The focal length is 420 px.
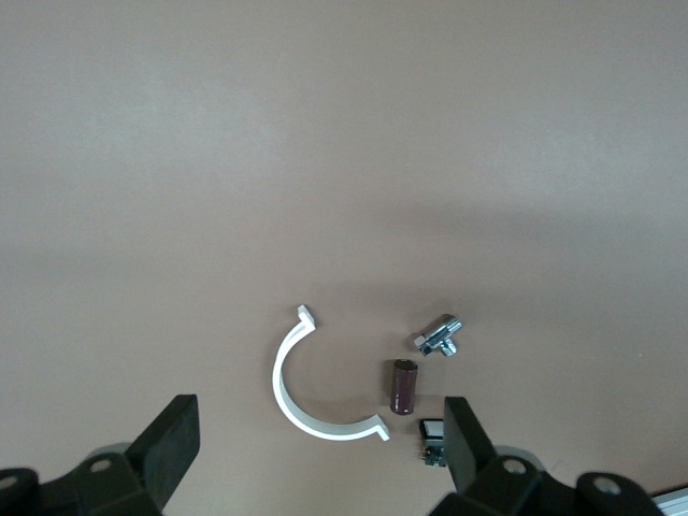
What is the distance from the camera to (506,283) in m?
0.502

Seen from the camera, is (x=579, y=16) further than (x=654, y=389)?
No

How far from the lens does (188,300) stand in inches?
19.26

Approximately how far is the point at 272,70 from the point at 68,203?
26.9 centimetres

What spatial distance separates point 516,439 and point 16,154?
68.8 centimetres

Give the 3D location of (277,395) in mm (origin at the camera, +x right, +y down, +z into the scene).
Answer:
(-83, 158, 497)

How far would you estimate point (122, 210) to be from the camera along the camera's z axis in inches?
18.20

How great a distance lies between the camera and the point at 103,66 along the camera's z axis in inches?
16.89

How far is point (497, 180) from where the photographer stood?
1.555 feet

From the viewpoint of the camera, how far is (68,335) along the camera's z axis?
1.616 feet

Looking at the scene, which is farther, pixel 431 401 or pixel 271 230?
pixel 431 401

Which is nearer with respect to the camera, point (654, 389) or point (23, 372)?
point (23, 372)

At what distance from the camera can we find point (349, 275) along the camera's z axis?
491mm

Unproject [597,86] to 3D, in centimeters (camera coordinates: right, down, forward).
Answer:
(27.6, -19.4, 45.6)

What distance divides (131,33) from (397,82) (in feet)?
0.914

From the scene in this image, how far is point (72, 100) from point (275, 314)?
12.43 inches

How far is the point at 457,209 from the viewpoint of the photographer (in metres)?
0.479
